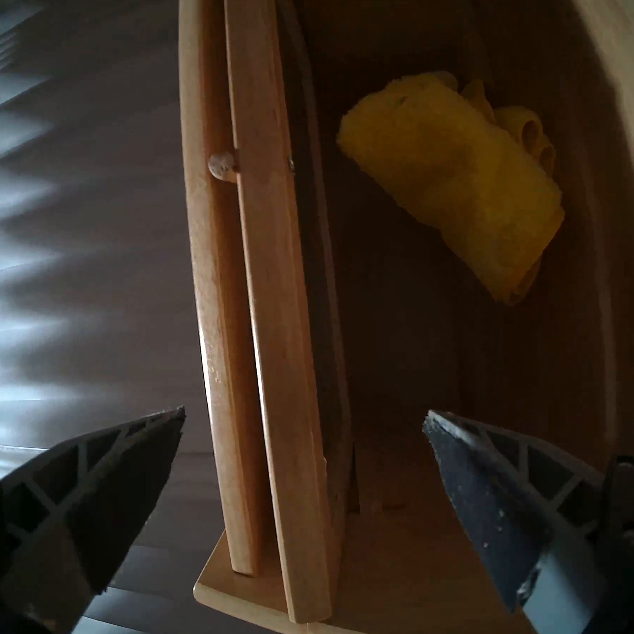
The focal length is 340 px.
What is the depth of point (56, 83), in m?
0.981
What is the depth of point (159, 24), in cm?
91.2
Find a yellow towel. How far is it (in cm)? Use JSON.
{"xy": [449, 166], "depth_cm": 20.1}
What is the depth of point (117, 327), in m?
1.053
